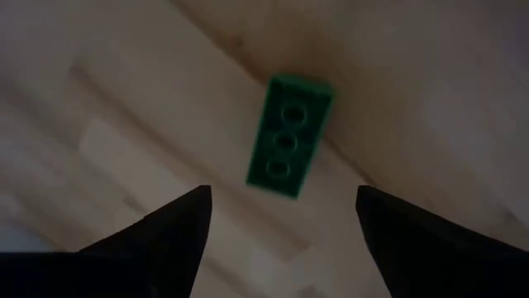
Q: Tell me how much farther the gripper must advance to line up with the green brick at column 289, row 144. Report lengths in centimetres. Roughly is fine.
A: 4
